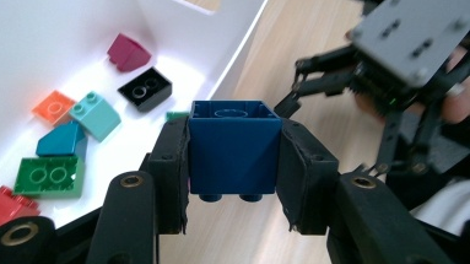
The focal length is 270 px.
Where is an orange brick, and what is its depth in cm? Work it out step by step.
Position in the image: (54, 106)
Edges: (47, 121), (63, 95)
Apparent size = √((63 - 47)² + (121 - 95)²) = 31 px
Actual size ≈ 2.9 cm
Depth = focal length × actual size / apparent size = 270 × 2.9 / 31 = 25.3 cm
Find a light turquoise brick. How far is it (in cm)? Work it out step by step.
Position in the image: (96, 112)
Edges: (81, 101), (111, 131)
Apparent size = √((111 - 81)² + (131 - 101)²) = 42 px
Actual size ≈ 4.0 cm
Depth = focal length × actual size / apparent size = 270 × 4.0 / 42 = 25.7 cm
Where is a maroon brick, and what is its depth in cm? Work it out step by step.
Position in the image: (129, 52)
Edges: (111, 43), (140, 67)
Apparent size = √((140 - 111)² + (67 - 43)²) = 38 px
Actual size ≈ 4.1 cm
Depth = focal length × actual size / apparent size = 270 × 4.1 / 38 = 29.1 cm
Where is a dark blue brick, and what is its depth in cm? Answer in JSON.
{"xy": [233, 155], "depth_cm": 9.6}
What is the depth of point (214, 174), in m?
0.10
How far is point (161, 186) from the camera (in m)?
0.07
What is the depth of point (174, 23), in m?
0.28
